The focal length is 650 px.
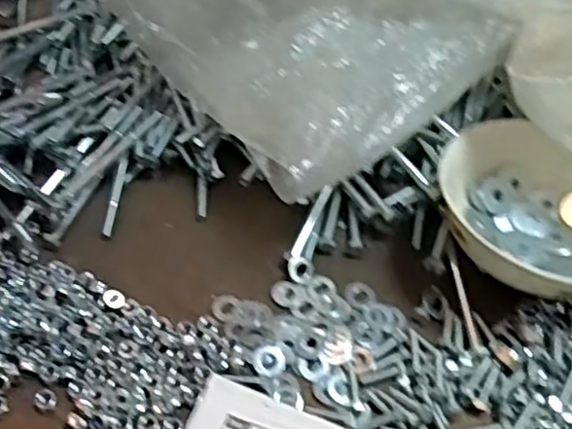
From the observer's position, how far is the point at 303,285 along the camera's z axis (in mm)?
457

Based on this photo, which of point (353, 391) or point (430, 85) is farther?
point (430, 85)

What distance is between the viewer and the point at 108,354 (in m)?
0.414

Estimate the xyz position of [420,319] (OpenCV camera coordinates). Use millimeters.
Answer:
(88, 69, 439)

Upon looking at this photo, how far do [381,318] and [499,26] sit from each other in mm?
226

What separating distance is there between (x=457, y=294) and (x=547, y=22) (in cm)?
18.1

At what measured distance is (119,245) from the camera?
480mm

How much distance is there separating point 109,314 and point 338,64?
233 mm

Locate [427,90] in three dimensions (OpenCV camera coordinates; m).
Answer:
(0.094, -0.083, 0.450)

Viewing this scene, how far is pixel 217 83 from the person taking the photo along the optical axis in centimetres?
49.1

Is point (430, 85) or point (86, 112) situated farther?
point (86, 112)

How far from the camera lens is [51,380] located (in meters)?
0.404

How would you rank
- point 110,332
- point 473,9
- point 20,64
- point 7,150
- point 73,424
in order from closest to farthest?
point 73,424, point 110,332, point 473,9, point 7,150, point 20,64

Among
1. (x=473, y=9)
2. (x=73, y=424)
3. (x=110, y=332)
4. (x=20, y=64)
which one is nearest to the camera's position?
(x=73, y=424)

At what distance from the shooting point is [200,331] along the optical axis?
42.6 centimetres

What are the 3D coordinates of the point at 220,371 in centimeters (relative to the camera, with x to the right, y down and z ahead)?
(-4.2, 9.9, 41.0)

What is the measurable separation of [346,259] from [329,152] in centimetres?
9.3

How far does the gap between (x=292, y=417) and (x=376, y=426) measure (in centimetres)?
5.0

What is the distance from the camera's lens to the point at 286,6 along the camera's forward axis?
0.514 m

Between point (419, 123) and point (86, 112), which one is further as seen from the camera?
point (86, 112)

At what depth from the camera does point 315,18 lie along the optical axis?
0.471m

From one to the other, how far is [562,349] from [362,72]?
21.7cm

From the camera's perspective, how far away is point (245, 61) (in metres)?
0.486
